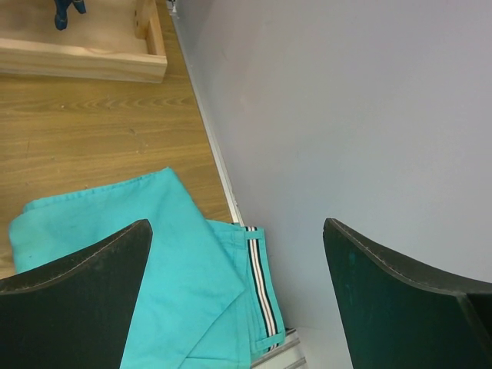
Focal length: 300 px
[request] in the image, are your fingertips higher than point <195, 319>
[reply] yes
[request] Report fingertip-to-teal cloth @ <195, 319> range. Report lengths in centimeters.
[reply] 30.5
